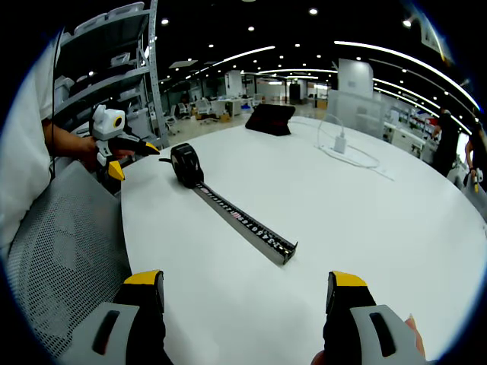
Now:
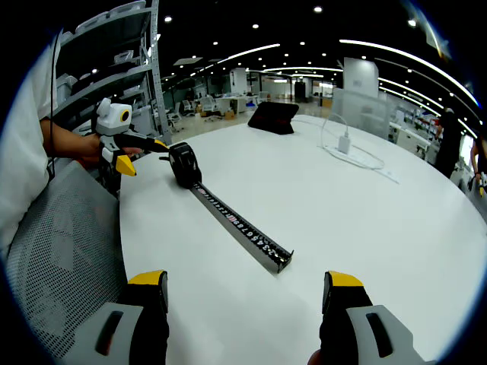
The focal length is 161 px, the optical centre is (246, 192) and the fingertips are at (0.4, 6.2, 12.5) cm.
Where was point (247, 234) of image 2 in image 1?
[252, 229]
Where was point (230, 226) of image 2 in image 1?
[235, 222]
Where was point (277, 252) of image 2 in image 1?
[282, 245]
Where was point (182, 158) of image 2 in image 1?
[185, 158]
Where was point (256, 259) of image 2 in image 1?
[261, 252]
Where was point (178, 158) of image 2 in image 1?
[181, 158]
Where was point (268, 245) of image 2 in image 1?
[273, 238]
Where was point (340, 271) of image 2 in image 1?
[344, 271]
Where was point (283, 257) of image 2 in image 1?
[287, 249]
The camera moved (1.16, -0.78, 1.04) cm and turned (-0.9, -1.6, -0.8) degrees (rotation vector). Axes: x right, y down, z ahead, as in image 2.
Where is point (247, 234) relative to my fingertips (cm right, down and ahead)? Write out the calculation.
Match in image 1: (252, 229)
Lens distortion: small
With the camera's turn undone = (252, 229) rotated by (0.9, 1.6, 0.8) degrees = (256, 227)
Shift in x = 256 − 247 = 9 px, too small to triangulate
Depth by eye ≈ 20.3 cm
Right of the camera ≈ 0.2 cm
Down from the camera ≈ 5.5 cm
From the fingertips = (right, down, depth) − fingertips = (0.2, 5.5, 20.3) − (0.4, 6.2, 12.5) = (-0.2, -0.7, 7.8) cm
If I closed now, would that point be between the fingertips? no
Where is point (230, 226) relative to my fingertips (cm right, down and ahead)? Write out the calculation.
Match in image 1: (235, 222)
Lens distortion: small
With the camera's turn undone = (235, 222) rotated by (0.9, 1.6, 0.8) degrees = (239, 219)
Shift in x = 239 − 230 = 9 px, too small to triangulate
Depth by eye ≈ 21.9 cm
Right of the camera = (x − centre x) × depth / focal length = (230 − 246) × 21.9 / 161 = -2.2 cm
Down from the camera = (y − centre y) × depth / focal length = (226 − 192) × 21.9 / 161 = 4.6 cm
From the fingertips = (right, down, depth) − fingertips = (-2.2, 4.6, 21.9) − (0.4, 6.2, 12.5) = (-2.6, -1.6, 9.4) cm
If I closed now, would that point be between the fingertips? no
